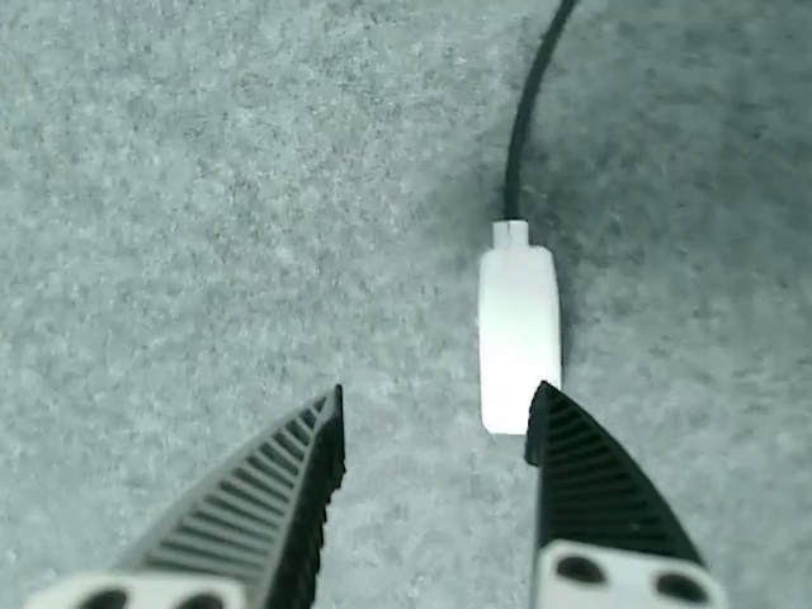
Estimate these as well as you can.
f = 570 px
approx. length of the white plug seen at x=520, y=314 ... 5.8 cm
